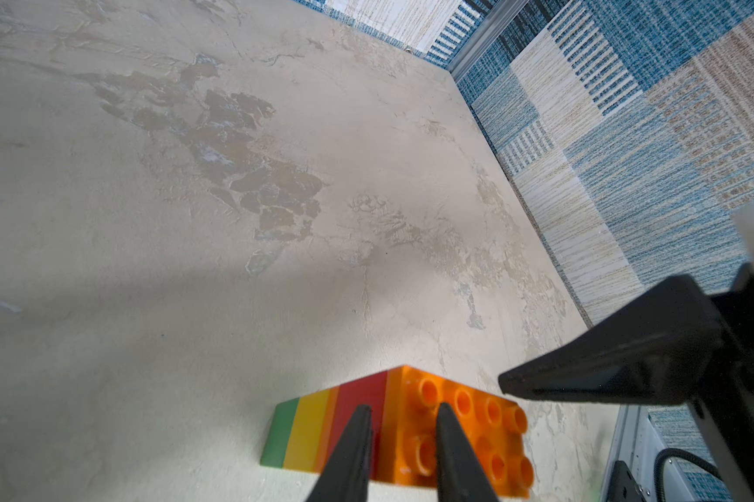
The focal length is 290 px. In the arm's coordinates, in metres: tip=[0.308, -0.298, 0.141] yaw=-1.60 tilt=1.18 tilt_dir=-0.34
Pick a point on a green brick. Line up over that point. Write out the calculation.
Green brick: pixel (286, 423)
Going straight down, the gripper lands at: (405, 419)
Gap right in the picture ≈ -0.007 m
Gap up in the picture ≈ 0.007 m
Picture right, in the arm's axes = (cos(yaw), sin(yaw)) = (cos(-1.60), sin(-1.60)) = (-0.029, -1.000)
Picture up, in the arm's axes = (-sin(yaw), cos(yaw)) = (1.000, -0.029)
Move = gap right · picture right + gap up · picture up = -0.007 · (-0.029, -1.000) + 0.007 · (1.000, -0.029) = (0.007, 0.007) m
Target = tip + move = (0.308, -0.298) + (0.007, 0.007) = (0.315, -0.291) m
Distance to move = √(0.007² + 0.007²) = 0.010 m
Lined up to begin with (within 0.02 m)? 0.010 < 0.02, so yes
